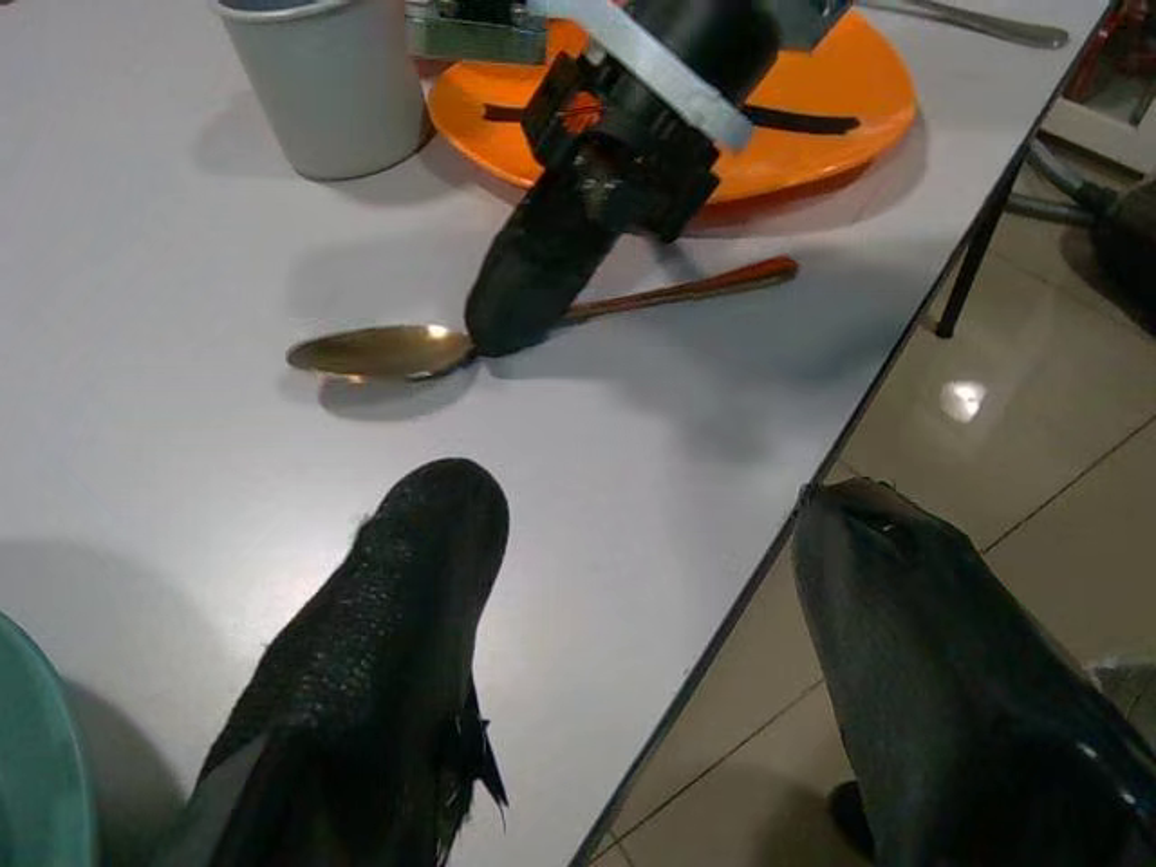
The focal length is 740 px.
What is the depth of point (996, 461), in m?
1.00
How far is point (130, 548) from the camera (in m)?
0.25
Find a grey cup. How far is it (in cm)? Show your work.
Location: (335, 82)
Opposite edges: (257, 95), (414, 62)
Size in the image = √((414 − 257)² + (95 − 62)²) = 160 px
Actual size ≈ 7.3 cm
Distance from the camera = focal length × actual size / size in the image = 740 × 7.3 / 160 = 33.8 cm
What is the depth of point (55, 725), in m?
0.17
